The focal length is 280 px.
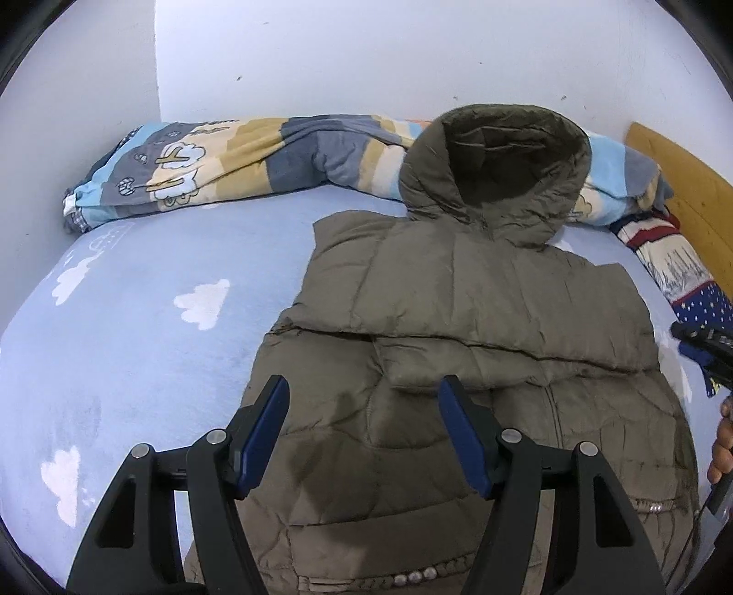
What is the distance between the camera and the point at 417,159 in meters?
0.315

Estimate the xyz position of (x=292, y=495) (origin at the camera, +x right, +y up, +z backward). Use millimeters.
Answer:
(-44, -114, -139)

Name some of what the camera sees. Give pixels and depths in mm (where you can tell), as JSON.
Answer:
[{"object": "rolled patterned blanket", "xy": [228, 160], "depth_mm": 424}, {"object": "wooden headboard", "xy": [682, 187]}, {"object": "olive-brown hooded puffer jacket", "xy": [458, 320], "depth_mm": 200}]

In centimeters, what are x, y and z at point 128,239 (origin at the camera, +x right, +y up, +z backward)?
(-45.3, 12.9, -38.9)

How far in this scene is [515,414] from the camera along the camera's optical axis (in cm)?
18.1

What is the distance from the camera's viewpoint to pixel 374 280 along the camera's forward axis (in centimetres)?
22.6

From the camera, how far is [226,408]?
0.202 metres

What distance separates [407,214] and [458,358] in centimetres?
26.5

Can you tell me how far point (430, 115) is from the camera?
737 mm

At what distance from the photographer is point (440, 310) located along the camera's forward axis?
203 millimetres

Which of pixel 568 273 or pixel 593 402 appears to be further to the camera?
pixel 568 273

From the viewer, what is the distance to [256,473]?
0.217ft

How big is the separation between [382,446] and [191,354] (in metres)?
0.200

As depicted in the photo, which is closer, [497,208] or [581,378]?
[581,378]

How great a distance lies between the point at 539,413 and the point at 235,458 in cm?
21.5

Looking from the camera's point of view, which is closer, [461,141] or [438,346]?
[438,346]

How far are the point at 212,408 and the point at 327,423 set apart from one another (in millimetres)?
106

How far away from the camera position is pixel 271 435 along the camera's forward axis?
83 millimetres
